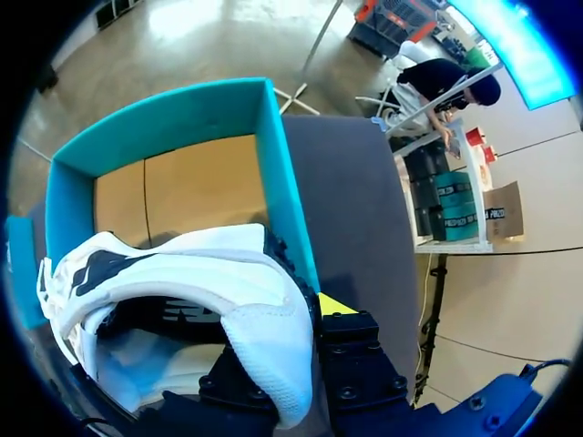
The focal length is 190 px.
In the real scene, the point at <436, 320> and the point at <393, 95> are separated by 2039 mm, point to point.
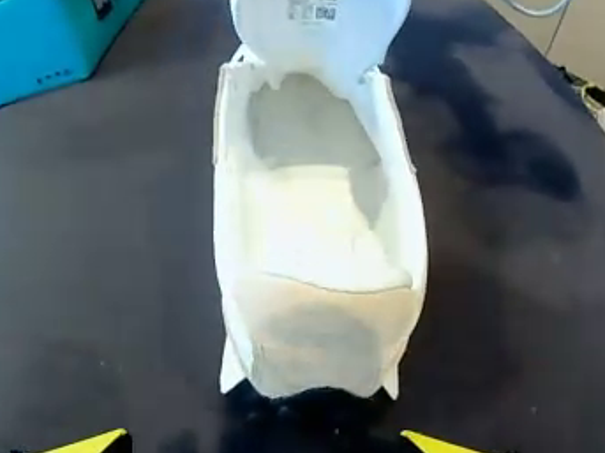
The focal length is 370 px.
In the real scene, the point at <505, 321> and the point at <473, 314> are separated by 25 mm, point to point.
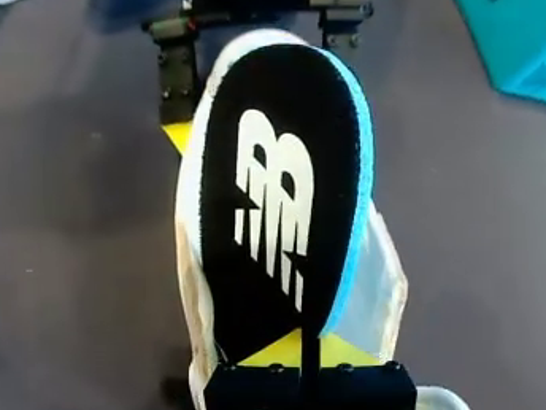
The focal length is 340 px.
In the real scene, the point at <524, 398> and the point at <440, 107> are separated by 272 mm, point to point.
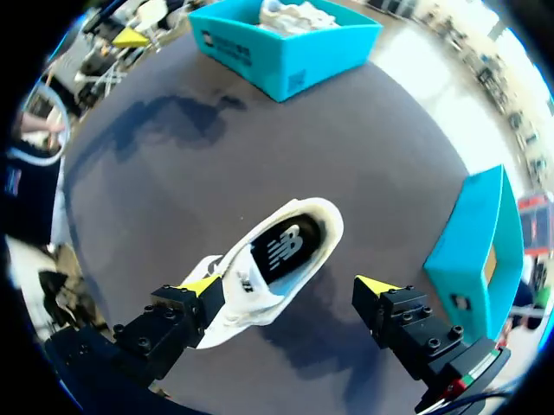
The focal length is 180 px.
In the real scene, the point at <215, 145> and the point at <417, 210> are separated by 384 mm, point to point.
